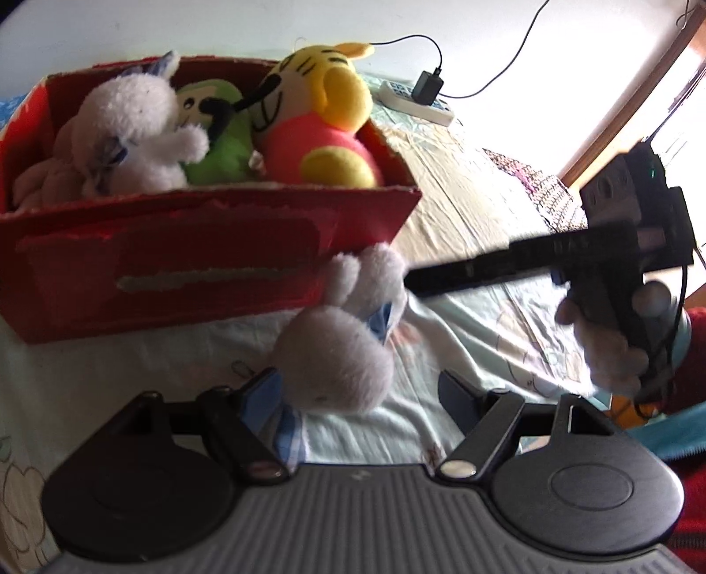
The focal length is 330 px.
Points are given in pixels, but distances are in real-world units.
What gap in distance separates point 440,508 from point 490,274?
134 millimetres

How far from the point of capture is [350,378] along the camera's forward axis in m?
0.17

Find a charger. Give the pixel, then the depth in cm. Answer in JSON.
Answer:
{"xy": [427, 87], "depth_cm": 54.1}

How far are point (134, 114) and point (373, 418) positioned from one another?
0.26 m

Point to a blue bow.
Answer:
(380,322)

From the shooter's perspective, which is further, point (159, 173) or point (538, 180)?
point (538, 180)

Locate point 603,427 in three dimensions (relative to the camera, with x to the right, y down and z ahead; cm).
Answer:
(6.8, 3.8, 6.9)

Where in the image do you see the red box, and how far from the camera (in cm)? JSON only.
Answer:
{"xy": [177, 273], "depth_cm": 16.7}

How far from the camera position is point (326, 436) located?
0.719 ft

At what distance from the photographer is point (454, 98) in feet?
2.62

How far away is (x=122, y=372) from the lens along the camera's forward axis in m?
0.18

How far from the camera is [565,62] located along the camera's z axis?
2.348ft

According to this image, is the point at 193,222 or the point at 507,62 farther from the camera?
the point at 507,62

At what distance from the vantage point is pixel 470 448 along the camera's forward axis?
2.60 inches

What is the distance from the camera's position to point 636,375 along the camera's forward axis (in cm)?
15.7

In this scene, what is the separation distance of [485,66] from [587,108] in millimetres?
592

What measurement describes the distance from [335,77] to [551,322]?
0.39m

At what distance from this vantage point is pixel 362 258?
212 millimetres

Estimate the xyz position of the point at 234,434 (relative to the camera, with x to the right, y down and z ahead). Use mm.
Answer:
(-32, 35, 72)

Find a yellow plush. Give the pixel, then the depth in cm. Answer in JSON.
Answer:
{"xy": [326, 115], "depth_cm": 19.5}

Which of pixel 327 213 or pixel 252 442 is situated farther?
pixel 327 213
